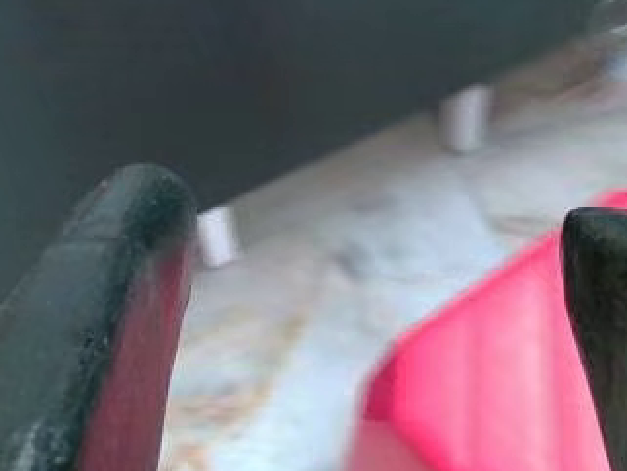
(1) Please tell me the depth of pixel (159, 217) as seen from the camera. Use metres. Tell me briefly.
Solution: I'd estimate 0.087 meters.
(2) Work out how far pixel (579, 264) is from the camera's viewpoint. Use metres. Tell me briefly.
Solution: That's 0.098 meters.
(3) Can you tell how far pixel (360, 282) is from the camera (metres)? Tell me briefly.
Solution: I'd estimate 1.059 meters.
